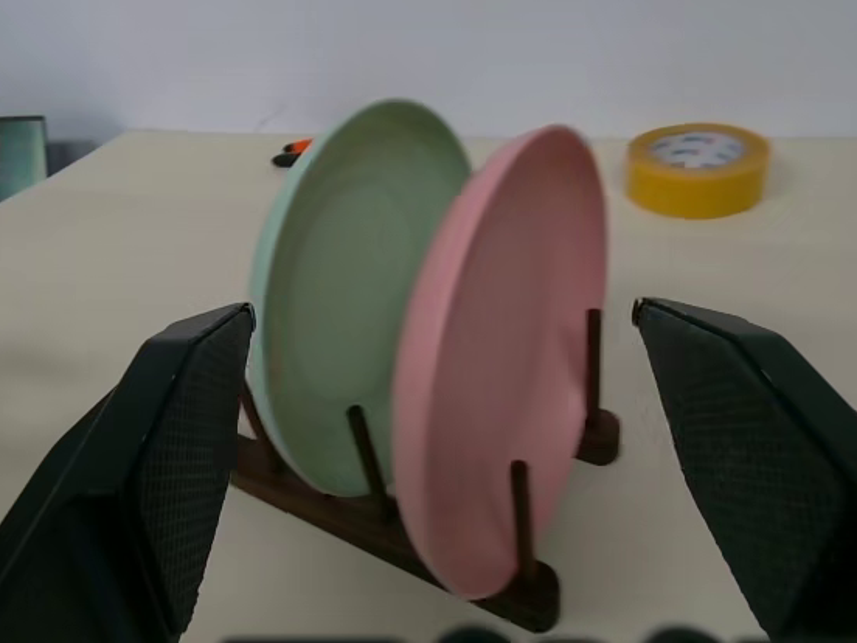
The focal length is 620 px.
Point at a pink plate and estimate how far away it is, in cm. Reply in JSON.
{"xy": [536, 294], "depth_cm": 30.4}
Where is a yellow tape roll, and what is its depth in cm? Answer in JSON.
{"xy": [694, 170], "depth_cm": 49.1}
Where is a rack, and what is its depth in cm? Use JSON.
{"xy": [367, 522], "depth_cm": 30.5}
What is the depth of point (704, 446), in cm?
8.5
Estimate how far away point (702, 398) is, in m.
0.085
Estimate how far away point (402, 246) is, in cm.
31.1
